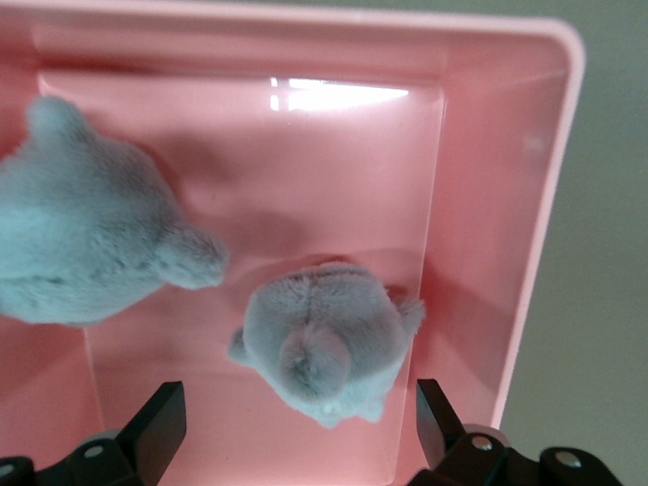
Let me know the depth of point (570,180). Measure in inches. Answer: Its depth is about 9.2 in.
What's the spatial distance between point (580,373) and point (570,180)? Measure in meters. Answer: Straight line: 0.144 m.
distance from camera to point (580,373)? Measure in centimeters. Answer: About 28.0 cm from the camera.
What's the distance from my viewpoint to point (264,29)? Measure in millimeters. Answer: Its depth is about 129 mm.
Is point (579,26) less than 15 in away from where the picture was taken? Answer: yep
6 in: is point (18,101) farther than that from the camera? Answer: yep
